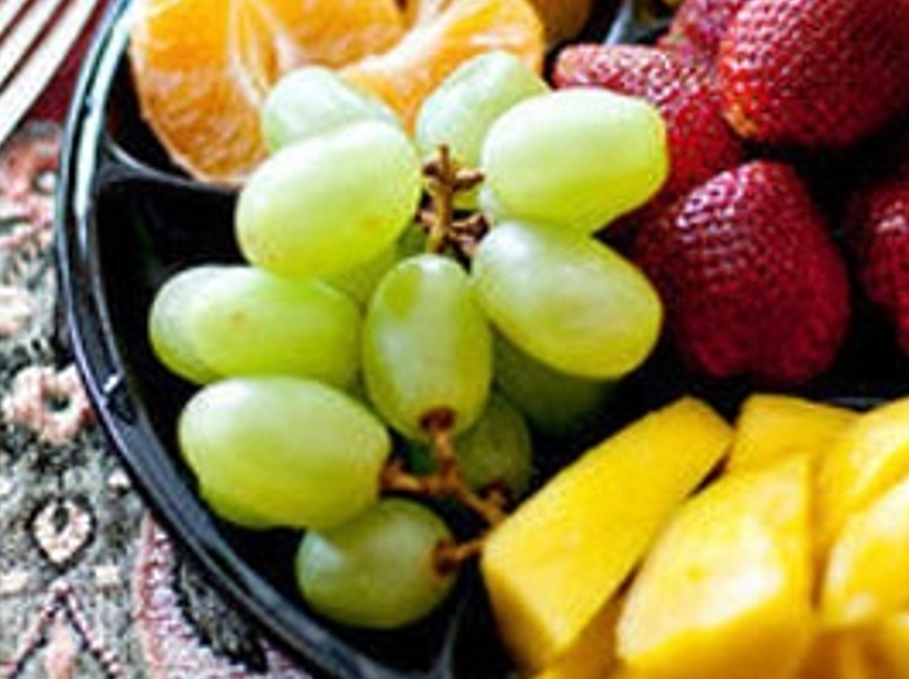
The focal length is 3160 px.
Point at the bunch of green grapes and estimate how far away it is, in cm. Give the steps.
Location: (409, 320)
Opposite edges: (279, 526), (553, 94)
Size in the image = √((553 - 279)² + (526 - 94)²) = 512 px
Real size ≈ 8.8 cm
Distance = focal length · real size / size in the image = 3160 · 8.8 / 512 = 54.3 cm
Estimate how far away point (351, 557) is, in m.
0.534
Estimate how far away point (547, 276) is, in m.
0.536
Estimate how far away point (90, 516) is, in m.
0.584
